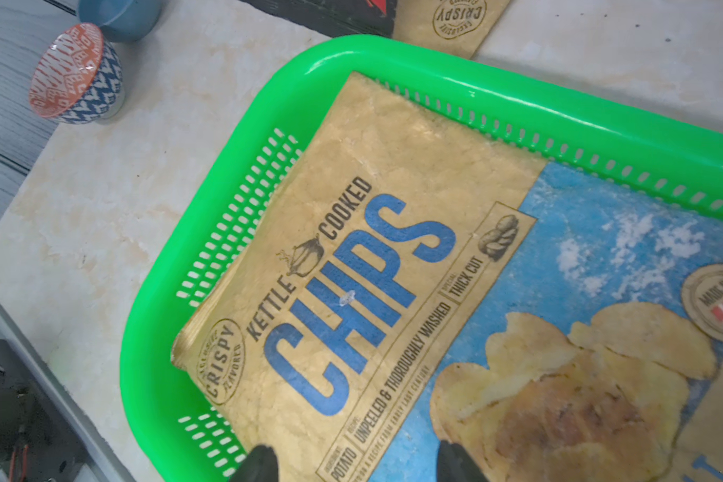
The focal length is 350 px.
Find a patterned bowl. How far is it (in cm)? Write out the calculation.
Pixel: (75, 93)
Opposite edges: (69, 28), (78, 123)
Size in pixels = sqrt((78 - 69)**2 + (123 - 28)**2) = 95 px
Real size ~ 11.5 cm
Distance from the camera = focal length * real size / size in pixels = 350 * 11.5 / 95 = 42.4 cm
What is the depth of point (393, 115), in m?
0.21
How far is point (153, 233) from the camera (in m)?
0.37
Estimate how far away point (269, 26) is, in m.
0.39
